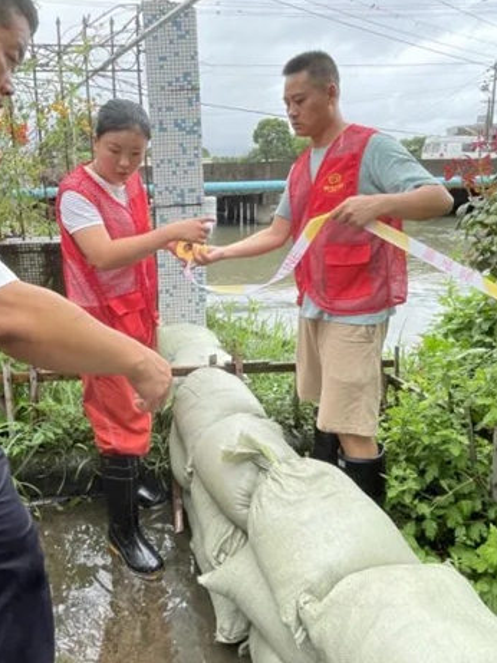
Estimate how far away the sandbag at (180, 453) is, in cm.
244.5
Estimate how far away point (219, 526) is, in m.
1.983
